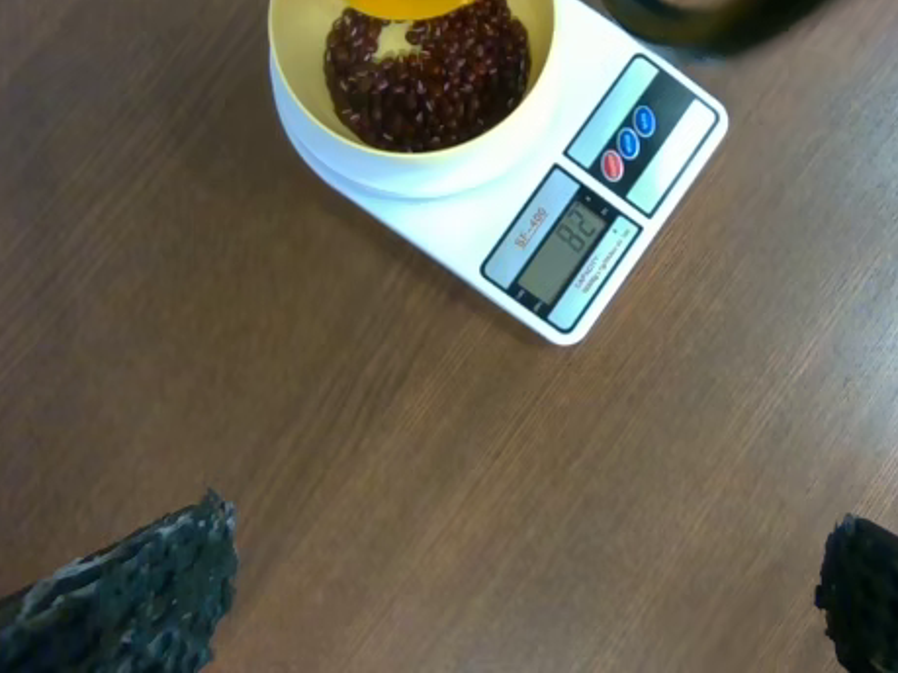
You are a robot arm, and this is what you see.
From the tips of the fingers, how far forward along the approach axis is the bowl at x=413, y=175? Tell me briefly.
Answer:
About 21 cm along the axis.
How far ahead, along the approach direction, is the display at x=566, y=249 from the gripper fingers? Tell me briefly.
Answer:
The display at x=566, y=249 is 23 cm ahead.
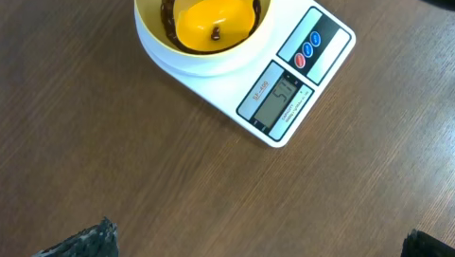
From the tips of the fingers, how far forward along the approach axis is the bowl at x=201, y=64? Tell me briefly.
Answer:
About 22 cm along the axis.
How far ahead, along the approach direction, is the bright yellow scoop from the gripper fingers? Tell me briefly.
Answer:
The bright yellow scoop is 18 cm ahead.
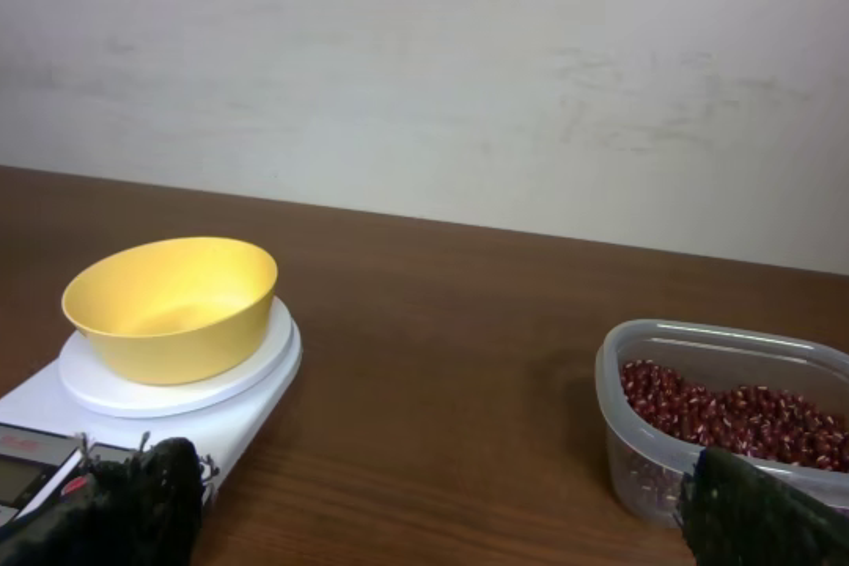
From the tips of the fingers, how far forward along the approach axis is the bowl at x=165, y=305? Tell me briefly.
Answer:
About 25 cm along the axis.
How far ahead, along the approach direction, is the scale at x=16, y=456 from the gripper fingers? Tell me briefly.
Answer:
The scale is 13 cm ahead.
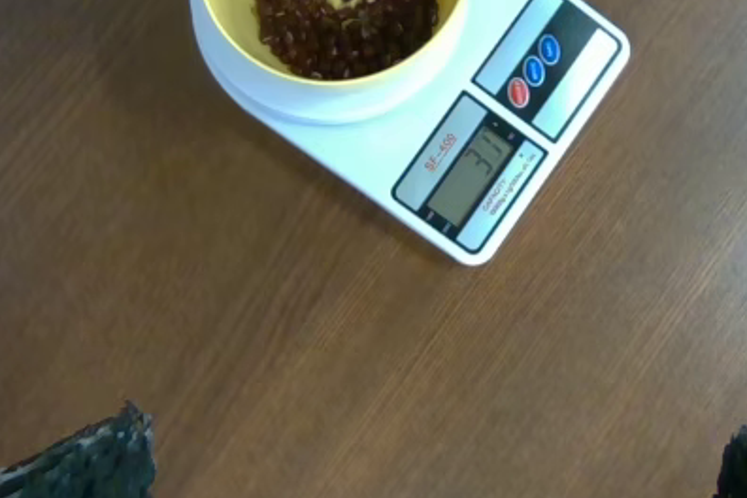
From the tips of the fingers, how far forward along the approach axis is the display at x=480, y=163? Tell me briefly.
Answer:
About 23 cm along the axis.
